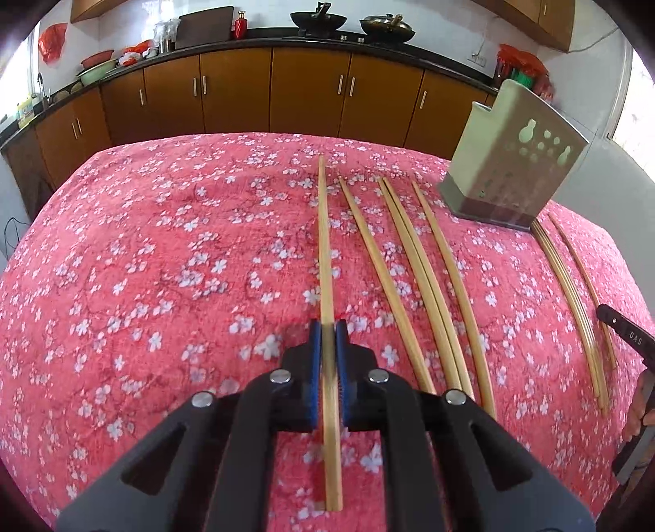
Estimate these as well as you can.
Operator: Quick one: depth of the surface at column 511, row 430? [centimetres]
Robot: 8.9 cm
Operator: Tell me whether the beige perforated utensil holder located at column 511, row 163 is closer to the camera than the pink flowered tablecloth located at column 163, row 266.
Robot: No
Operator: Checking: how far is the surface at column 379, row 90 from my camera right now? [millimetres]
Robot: 959 mm
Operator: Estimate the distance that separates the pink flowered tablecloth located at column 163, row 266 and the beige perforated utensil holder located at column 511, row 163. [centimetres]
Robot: 26.8 cm
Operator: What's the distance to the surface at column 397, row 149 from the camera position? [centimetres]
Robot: 27.3 cm
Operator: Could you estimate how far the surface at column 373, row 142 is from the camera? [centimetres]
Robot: 119.1 cm
